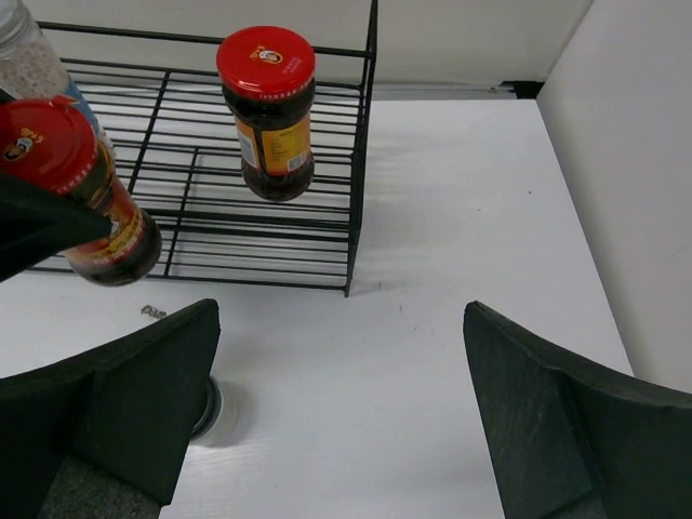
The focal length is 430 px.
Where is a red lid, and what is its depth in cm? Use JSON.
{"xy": [265, 64], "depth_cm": 28.0}
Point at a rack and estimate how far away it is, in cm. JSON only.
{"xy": [167, 119], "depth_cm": 58.9}
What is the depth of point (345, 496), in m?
0.419
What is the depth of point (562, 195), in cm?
59.6
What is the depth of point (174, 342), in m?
0.115
